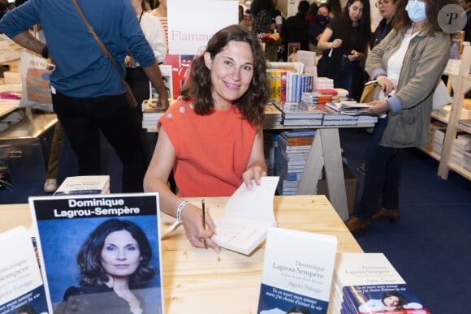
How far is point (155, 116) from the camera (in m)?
2.529
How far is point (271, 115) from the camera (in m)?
2.662
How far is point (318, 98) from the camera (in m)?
2.873
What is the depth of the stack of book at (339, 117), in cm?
263.9
